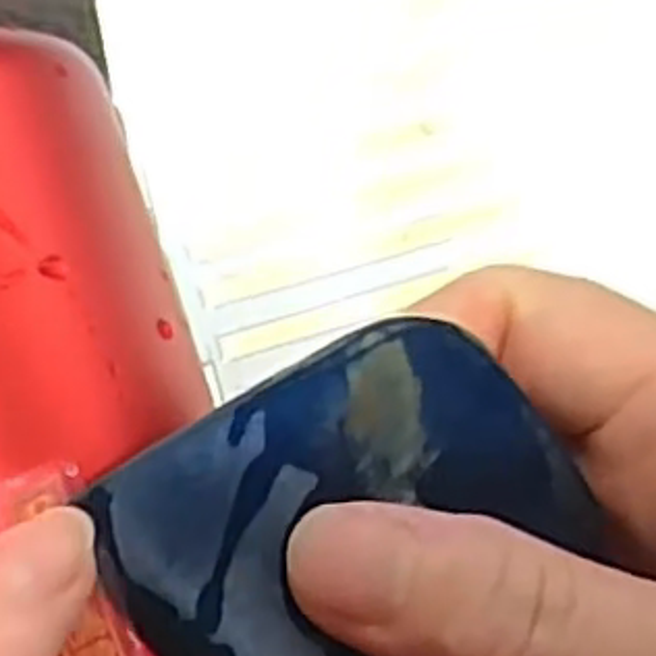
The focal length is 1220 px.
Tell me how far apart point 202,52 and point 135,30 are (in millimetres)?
18

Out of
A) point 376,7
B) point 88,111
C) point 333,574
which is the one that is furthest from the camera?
point 376,7

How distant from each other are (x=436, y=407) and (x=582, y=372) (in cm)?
2.5

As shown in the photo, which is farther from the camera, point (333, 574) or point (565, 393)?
point (565, 393)

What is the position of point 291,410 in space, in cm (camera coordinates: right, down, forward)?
(-0.5, 1.0, 15.3)

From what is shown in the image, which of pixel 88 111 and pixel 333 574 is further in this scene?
pixel 88 111

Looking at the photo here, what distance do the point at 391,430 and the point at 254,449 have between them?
19 millimetres

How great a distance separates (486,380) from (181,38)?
7.29 inches

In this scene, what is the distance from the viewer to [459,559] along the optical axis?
0.488 feet

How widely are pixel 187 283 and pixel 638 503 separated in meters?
0.136

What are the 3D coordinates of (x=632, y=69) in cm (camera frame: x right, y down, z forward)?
(7.0, -5.9, 31.0)

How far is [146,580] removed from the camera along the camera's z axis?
0.144m

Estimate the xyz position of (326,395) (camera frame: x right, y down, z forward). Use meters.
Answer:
(0.000, 0.009, 0.155)

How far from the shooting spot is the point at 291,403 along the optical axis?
154mm

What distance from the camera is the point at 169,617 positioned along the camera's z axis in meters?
0.146

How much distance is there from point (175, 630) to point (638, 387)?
73 millimetres

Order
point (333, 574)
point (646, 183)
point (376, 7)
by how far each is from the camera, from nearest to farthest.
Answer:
point (333, 574)
point (646, 183)
point (376, 7)

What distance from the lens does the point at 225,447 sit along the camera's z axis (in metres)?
0.149

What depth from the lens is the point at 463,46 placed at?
323 mm

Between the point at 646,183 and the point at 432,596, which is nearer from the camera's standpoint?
the point at 432,596

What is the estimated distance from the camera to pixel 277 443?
0.152 m

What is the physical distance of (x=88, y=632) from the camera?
14.1cm

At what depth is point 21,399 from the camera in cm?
15.9
